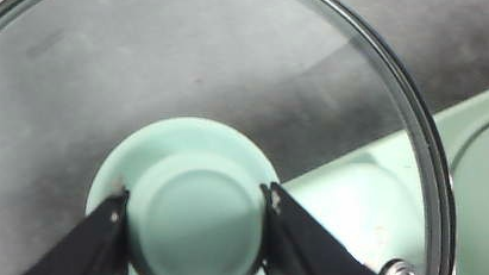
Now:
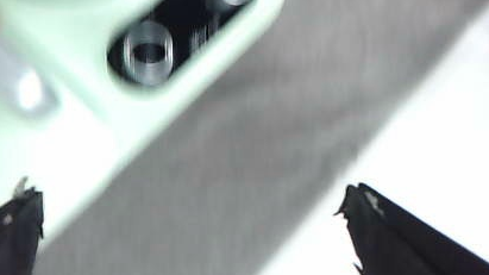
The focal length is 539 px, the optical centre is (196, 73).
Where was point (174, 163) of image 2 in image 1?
out of view
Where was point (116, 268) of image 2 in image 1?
out of view
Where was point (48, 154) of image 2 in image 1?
out of view
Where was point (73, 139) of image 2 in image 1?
out of view
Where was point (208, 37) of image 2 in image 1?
out of view
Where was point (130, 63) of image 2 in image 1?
out of view
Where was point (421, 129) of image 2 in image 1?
out of view
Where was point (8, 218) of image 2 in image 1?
on the gripper
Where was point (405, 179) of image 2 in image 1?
out of view
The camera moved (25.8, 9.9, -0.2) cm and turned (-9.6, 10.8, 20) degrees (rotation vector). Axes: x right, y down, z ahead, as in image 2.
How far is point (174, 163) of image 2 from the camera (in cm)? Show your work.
Same point in image 1: out of view, so can't triangulate
Depth by eye ≈ 42.3 cm
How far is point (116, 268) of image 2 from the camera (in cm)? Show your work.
Same point in image 1: out of view, so can't triangulate
Depth by eye ≈ 40.3 cm
